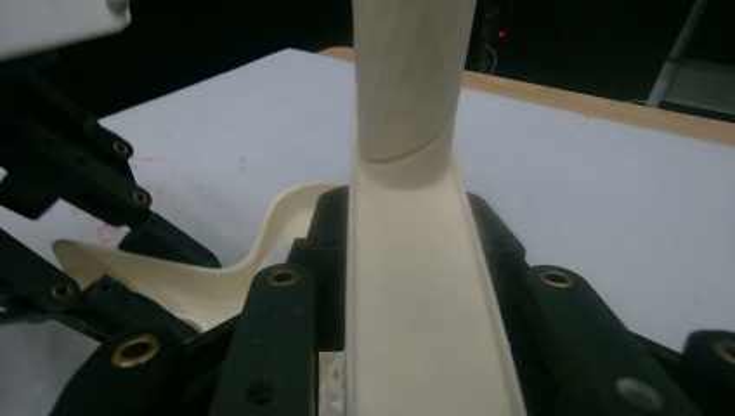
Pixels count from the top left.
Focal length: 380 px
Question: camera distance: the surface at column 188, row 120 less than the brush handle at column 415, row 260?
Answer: no

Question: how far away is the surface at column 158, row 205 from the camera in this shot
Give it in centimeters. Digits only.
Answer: 26.5

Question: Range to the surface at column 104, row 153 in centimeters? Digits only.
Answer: 15.2

